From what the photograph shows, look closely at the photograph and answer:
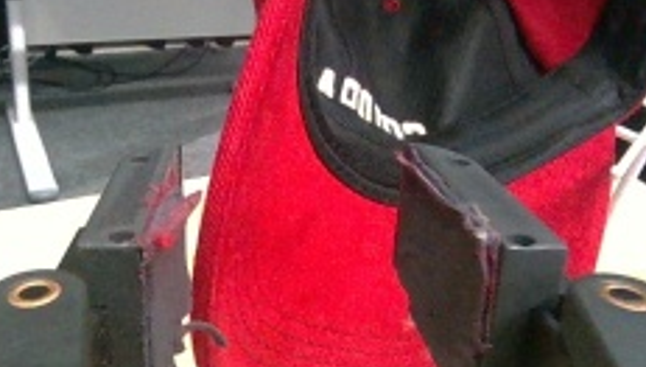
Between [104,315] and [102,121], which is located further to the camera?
[102,121]

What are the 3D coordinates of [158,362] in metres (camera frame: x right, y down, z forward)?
(-0.022, 0.024, 0.079)

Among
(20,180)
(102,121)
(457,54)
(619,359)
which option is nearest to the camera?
(619,359)

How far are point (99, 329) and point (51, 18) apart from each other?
1729 millimetres

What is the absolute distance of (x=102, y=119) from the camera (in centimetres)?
178.0

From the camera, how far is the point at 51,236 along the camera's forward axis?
421 mm

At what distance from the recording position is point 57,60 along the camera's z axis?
2059 mm

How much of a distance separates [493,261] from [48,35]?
175.5cm

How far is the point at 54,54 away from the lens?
6.748 ft

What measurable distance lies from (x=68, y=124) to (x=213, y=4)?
22.54 inches

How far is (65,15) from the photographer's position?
1.588 meters

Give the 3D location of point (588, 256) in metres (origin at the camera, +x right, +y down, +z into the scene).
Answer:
(0.088, 0.024, 0.219)

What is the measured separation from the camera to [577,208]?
0.212m

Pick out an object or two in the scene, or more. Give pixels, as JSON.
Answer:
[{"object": "cap", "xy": [314, 189]}]

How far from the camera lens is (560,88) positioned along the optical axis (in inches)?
7.62

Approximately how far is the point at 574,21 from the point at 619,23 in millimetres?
12

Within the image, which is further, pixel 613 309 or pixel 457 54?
pixel 457 54

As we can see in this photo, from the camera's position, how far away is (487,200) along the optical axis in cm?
9.0
